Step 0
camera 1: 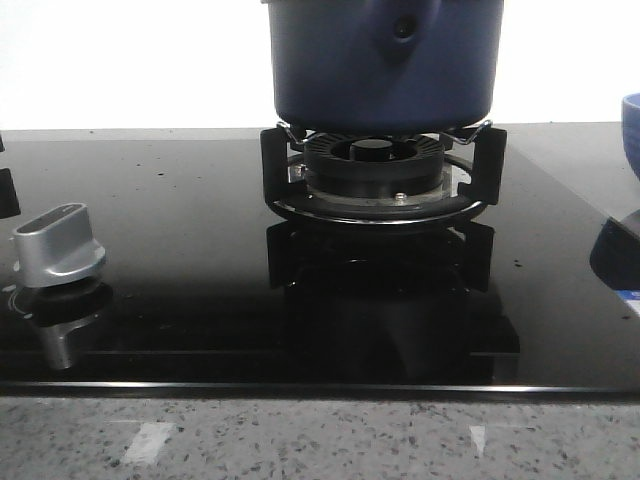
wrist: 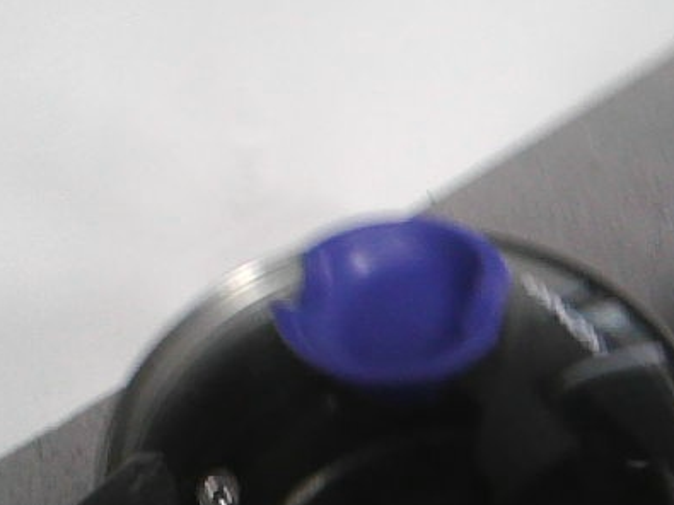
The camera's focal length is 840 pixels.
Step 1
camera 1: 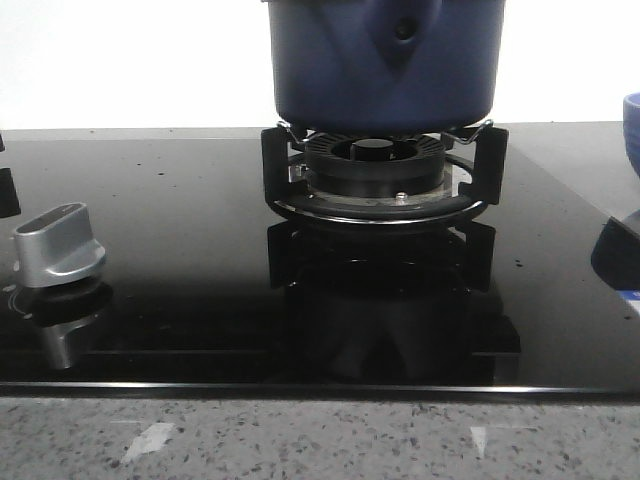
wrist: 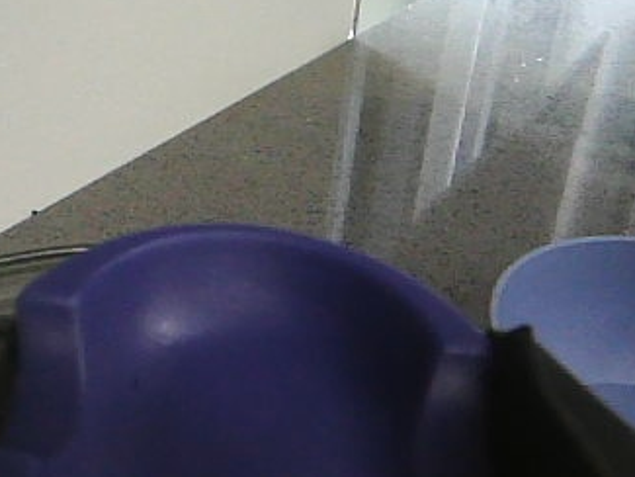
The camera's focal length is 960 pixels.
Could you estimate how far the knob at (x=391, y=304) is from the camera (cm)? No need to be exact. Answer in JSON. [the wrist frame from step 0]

{"estimate_cm": 22}

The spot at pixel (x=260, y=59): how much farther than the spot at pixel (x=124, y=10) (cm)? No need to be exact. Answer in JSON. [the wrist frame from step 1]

{"estimate_cm": 15}

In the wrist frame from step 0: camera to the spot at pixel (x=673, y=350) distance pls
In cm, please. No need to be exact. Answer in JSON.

{"estimate_cm": 23}

